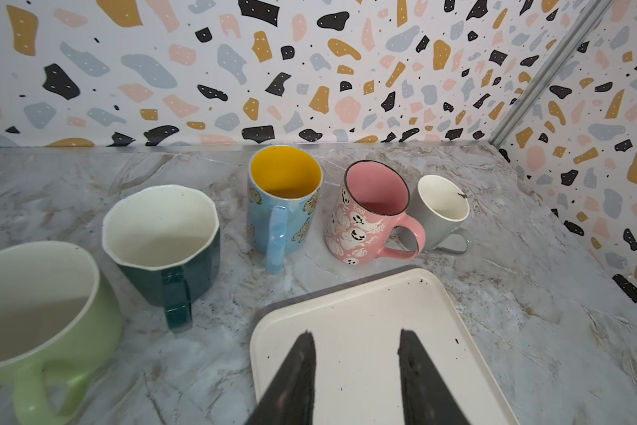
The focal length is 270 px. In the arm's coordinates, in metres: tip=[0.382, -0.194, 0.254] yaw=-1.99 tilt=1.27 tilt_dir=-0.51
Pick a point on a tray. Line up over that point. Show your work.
Tray: pixel (365, 308)
Going straight down, the gripper lands: below the image
Error right in the image ≈ 0.085 m
Error up in the image ≈ 0.126 m
Image right, in the arm's axes = (cos(yaw), sin(yaw)) = (cos(-1.99), sin(-1.99)) = (-0.407, -0.913)
Image up, in the arm's axes = (-sin(yaw), cos(yaw)) = (0.913, -0.407)
Move = error right · image right + error up · image up = 0.085 · (-0.407, -0.913) + 0.126 · (0.913, -0.407) = (0.080, -0.129) m
New position = tip + move = (0.382, -0.194) + (0.080, -0.129) = (0.462, -0.323) m
Length of the move = √(0.080² + (-0.129)²) = 0.152 m
Lined up to begin with (within 0.02 m)? 0.152 ≥ 0.02, so no
